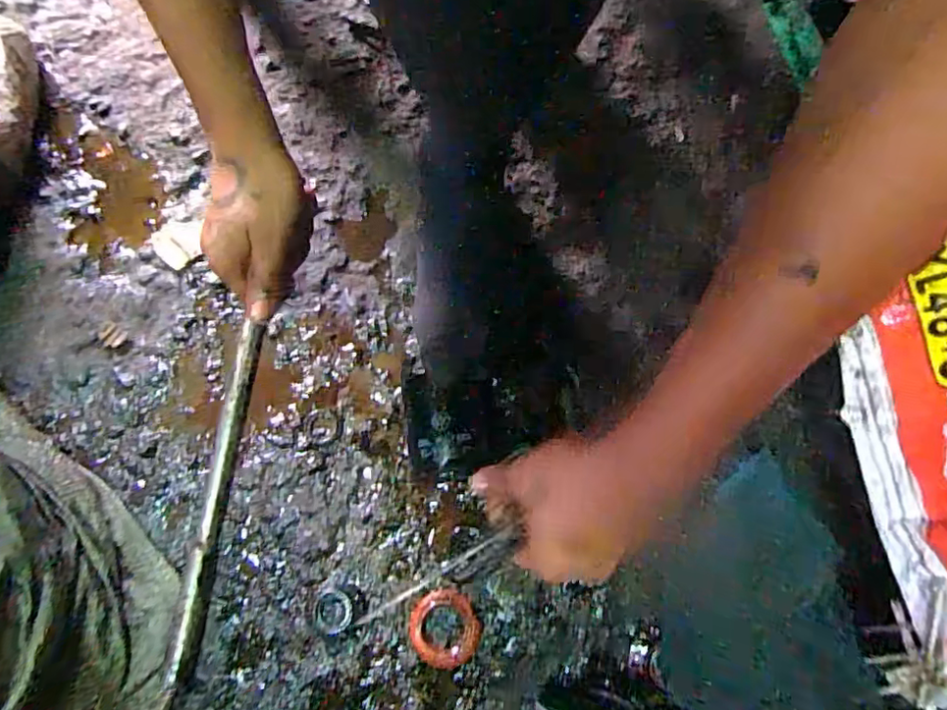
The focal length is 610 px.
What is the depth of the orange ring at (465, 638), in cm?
47.5
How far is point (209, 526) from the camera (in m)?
0.361
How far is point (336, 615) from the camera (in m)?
0.477
